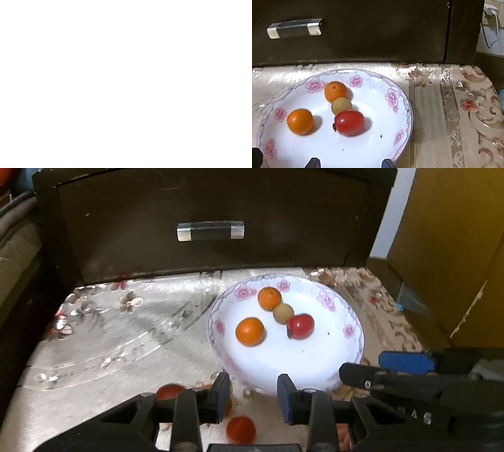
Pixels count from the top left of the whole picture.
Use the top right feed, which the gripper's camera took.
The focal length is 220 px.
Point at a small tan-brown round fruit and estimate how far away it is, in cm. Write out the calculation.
Location: (342, 106)
Endpoints: (331, 108), (350, 101)
Size in the image = √((350 − 331)² + (108 − 101)²) = 20 px
Actual size ≈ 2.5 cm
Depth = focal length × actual size ÷ size in the image = 220 × 2.5 ÷ 20 = 27.5 cm
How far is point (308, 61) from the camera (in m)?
0.36
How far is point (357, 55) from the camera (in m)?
0.33
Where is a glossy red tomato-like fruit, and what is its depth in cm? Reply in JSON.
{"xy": [350, 122], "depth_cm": 24.2}
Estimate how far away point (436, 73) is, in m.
0.31
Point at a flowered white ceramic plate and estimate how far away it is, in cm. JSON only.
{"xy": [399, 138], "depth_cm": 22.0}
